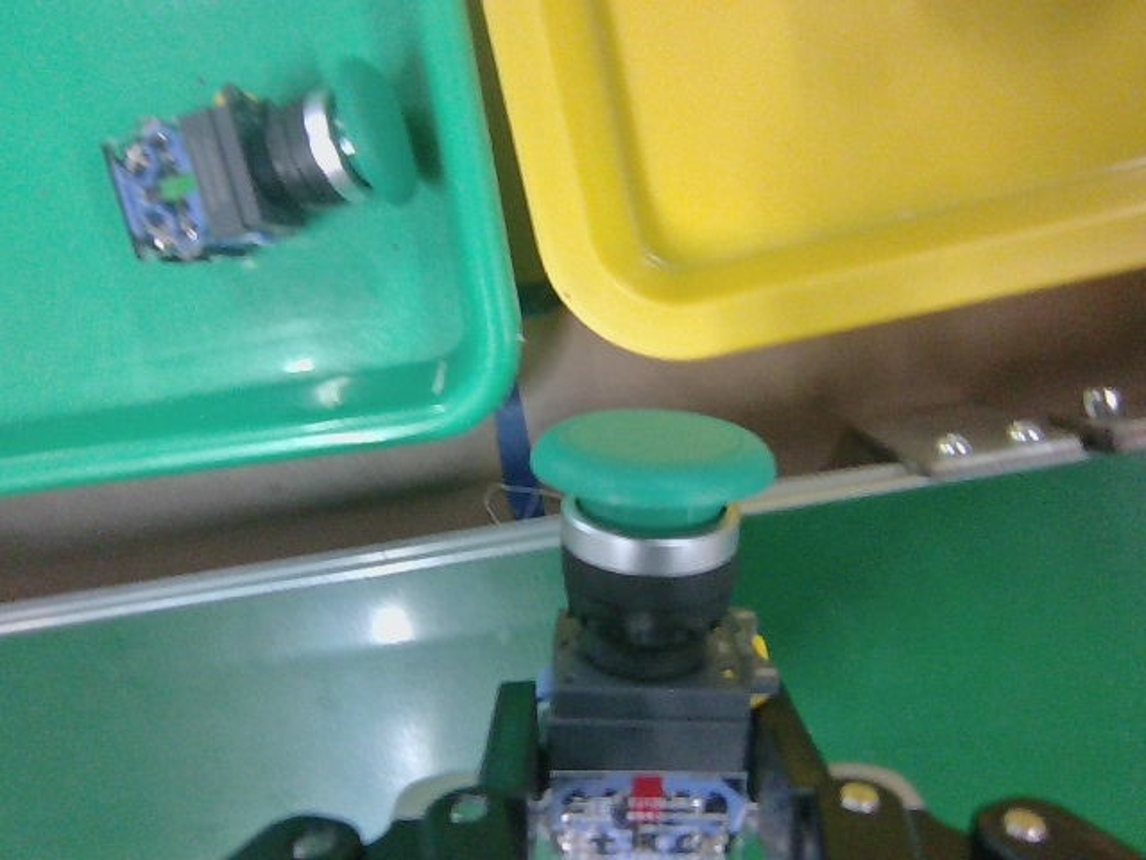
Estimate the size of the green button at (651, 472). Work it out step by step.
True span ≈ 3.8 cm
Endpoints: (536, 472), (774, 472)
Apparent span = 774 - 536 = 238 px
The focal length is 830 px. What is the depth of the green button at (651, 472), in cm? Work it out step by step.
Distance from the camera = focal length · true span / apparent span = 830 · 3.8 / 238 = 13.3 cm
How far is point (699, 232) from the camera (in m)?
0.236
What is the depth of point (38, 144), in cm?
26.1
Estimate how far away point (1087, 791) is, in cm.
17.7
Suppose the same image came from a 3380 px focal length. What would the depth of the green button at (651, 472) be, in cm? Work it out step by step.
Distance from the camera = focal length · true span / apparent span = 3380 · 3.8 / 238 = 54.0 cm
